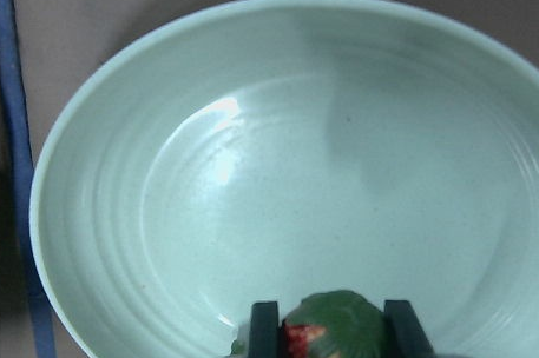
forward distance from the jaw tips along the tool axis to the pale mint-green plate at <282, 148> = 1.3 in
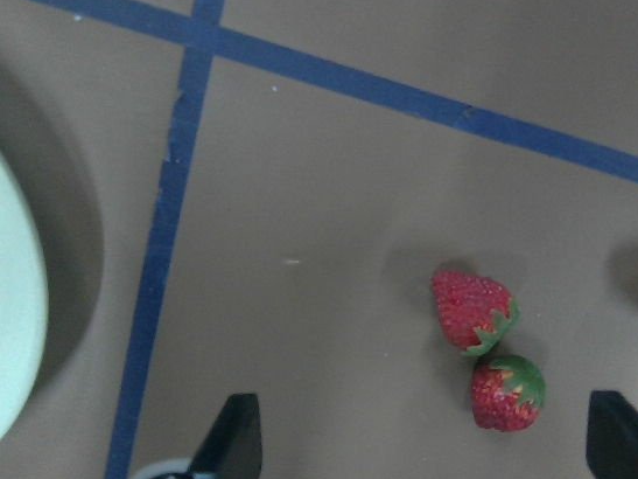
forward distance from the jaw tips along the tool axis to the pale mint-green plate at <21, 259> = 1.3 in
